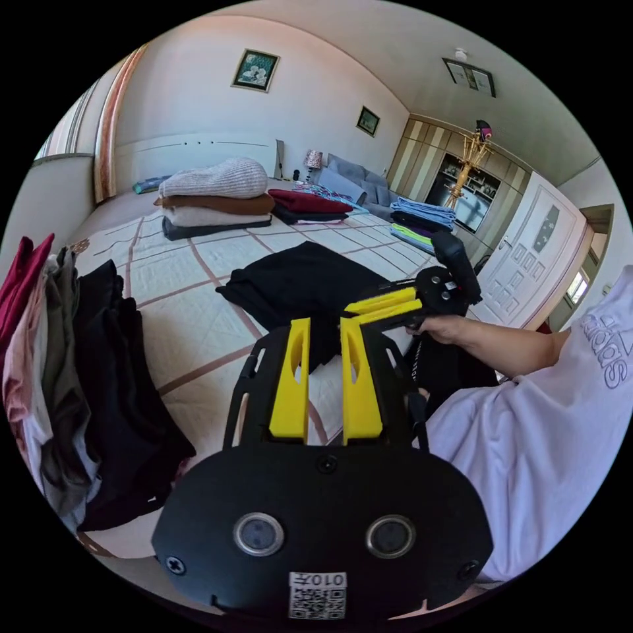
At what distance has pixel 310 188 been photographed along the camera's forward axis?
1.288 meters

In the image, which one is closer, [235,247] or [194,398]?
[194,398]

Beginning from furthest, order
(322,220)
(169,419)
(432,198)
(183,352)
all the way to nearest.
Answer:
(432,198)
(322,220)
(183,352)
(169,419)

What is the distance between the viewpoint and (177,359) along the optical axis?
24.8 centimetres

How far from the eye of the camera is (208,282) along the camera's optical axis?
15.57 inches

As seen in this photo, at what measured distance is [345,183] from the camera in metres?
2.256

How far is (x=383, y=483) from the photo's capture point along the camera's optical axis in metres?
0.040

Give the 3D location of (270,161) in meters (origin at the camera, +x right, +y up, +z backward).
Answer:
(-0.671, 2.251, -1.954)

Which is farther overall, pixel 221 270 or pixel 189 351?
pixel 221 270

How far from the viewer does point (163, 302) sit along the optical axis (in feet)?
1.050

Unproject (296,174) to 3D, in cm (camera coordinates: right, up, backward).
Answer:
(-35.5, 236.9, -238.5)

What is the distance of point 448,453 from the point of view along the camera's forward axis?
8.59 inches

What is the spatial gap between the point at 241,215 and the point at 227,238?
0.114 m

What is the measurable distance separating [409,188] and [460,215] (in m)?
1.394

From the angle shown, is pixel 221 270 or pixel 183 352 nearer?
pixel 183 352

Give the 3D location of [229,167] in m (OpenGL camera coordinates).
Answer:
(-0.312, 0.540, -0.463)

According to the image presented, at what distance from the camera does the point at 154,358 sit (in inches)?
9.21

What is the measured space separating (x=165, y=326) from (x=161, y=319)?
27 millimetres

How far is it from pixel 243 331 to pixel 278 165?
2952 millimetres

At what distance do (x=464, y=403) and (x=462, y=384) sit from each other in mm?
183

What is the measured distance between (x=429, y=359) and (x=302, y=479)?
1.689ft

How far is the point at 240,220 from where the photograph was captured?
0.606 m

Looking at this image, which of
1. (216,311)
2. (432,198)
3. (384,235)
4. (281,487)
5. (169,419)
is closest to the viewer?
(281,487)
